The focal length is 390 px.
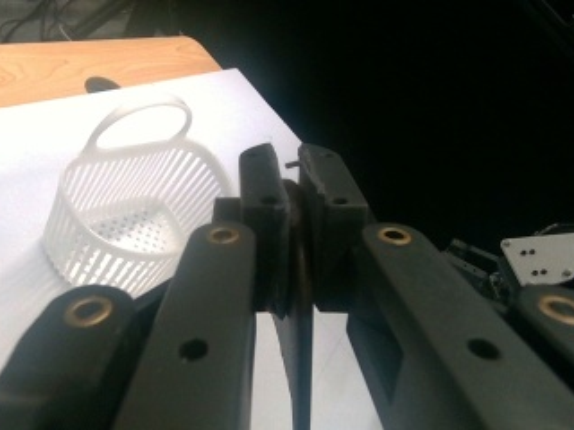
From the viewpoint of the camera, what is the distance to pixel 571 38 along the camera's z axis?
96.6 centimetres

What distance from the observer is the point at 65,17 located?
4.390ft

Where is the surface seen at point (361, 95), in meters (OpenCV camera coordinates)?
(0.218, -0.352, 1.166)

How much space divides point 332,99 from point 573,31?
0.59 m

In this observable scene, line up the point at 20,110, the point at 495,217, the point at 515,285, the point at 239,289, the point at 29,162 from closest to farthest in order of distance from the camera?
the point at 239,289 → the point at 29,162 → the point at 20,110 → the point at 515,285 → the point at 495,217

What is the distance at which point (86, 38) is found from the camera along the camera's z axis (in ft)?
4.32

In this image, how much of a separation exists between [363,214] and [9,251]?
29.6cm

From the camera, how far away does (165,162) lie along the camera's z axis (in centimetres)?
33.5

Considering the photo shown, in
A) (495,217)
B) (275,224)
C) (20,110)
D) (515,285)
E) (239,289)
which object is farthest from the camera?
(495,217)

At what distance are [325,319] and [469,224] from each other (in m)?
0.94

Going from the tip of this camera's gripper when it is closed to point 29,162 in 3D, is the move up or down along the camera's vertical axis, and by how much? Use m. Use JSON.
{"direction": "up", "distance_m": 0.042}

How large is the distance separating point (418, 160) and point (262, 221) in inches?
46.65

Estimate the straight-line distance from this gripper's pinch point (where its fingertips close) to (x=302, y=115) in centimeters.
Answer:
118.3

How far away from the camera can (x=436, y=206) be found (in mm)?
1237

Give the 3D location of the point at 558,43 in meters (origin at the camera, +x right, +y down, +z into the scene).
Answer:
(0.647, -0.410, 0.971)

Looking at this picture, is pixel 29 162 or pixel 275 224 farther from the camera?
pixel 29 162

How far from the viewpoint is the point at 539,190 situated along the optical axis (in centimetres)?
111.9

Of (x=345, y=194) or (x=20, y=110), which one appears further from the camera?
(x=20, y=110)

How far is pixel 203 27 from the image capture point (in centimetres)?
125.2

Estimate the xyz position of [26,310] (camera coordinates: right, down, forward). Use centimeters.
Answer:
(-18.6, 6.9, 26.4)

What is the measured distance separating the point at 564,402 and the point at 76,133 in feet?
1.37

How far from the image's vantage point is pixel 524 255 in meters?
0.38

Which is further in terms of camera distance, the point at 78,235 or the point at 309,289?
the point at 78,235

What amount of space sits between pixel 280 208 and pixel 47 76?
0.44 meters

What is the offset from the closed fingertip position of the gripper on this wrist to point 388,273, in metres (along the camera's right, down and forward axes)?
(0.021, 0.015, -0.038)

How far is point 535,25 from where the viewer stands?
0.97 meters

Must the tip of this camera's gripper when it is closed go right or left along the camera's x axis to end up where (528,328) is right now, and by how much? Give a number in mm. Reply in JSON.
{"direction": "right", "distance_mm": 40}
